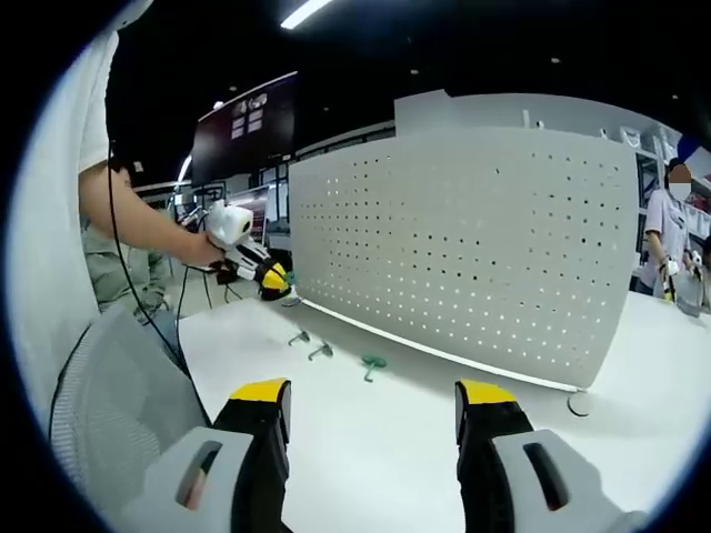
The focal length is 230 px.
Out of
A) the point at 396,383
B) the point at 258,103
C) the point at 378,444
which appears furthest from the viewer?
the point at 258,103

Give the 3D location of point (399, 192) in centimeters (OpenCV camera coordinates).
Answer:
(5.0, -13.2, 37.0)

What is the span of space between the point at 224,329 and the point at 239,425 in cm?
50.3

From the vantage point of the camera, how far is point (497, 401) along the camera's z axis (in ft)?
0.254

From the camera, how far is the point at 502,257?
0.288 m

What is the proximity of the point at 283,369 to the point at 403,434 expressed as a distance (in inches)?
8.74

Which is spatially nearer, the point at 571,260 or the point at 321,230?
the point at 571,260

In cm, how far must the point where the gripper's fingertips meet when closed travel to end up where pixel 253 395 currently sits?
7.6

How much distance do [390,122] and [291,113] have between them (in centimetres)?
335.1

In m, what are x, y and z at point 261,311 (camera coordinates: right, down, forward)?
(-0.281, 0.101, 0.565)

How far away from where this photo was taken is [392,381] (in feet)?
1.081

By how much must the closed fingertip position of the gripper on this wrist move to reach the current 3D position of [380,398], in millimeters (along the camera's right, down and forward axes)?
(5, 119, 167)

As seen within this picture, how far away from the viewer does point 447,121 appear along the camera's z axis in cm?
233.1

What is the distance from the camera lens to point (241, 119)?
652 mm

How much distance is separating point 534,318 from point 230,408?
1.159 ft

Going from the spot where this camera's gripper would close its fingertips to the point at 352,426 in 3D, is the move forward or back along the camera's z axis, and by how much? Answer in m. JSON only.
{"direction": "forward", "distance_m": 0.116}

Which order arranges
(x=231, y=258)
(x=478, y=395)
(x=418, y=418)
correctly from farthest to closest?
(x=231, y=258) → (x=418, y=418) → (x=478, y=395)

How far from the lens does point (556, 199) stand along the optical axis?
0.220 m

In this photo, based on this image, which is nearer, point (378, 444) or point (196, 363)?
point (378, 444)

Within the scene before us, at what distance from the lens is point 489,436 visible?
5.7 centimetres

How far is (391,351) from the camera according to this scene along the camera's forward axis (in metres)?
0.409

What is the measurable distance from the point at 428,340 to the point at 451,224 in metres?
0.203

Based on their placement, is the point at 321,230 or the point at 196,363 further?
the point at 321,230

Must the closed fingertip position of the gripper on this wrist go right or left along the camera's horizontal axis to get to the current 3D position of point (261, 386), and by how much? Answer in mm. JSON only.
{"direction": "left", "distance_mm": 61}

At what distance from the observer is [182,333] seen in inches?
16.50

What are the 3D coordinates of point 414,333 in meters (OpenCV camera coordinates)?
(0.084, 0.111, 0.413)

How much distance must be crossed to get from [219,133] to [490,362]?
1144 mm
